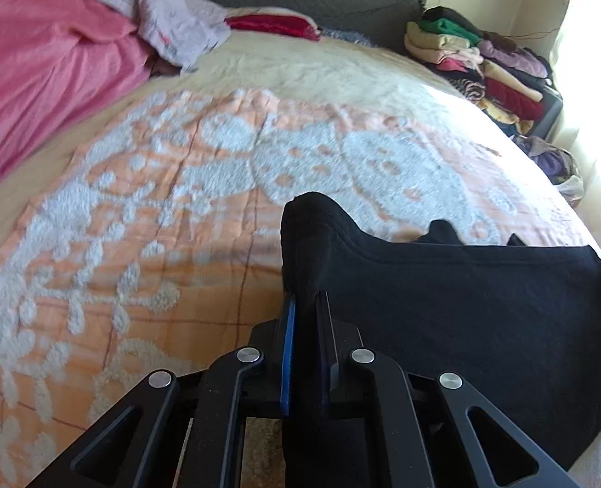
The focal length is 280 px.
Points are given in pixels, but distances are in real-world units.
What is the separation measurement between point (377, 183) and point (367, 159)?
0.163 ft

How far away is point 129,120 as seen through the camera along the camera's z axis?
309mm

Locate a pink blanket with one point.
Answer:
(19, 77)

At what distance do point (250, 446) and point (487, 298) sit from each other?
0.191m

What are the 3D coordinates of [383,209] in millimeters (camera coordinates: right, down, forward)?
(82, -34, 271)

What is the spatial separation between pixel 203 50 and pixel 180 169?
22.21 inches

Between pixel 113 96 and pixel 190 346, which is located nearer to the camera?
pixel 190 346

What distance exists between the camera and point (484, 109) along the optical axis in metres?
1.223

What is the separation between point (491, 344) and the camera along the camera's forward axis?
6.28 inches

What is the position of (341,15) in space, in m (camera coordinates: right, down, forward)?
(0.253, -1.417, 1.324)

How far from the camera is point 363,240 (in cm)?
19.4

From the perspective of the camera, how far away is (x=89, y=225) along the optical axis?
187mm

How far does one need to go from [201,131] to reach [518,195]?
52.5 centimetres

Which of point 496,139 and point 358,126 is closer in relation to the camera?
point 358,126

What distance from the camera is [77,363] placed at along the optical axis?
0.119m

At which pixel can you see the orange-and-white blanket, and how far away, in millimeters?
(165, 215), 216 millimeters

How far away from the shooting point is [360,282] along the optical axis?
176 mm

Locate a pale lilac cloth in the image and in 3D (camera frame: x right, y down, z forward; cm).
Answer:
(170, 18), at (-32.8, -55.9, 48.2)

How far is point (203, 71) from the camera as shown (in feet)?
1.641
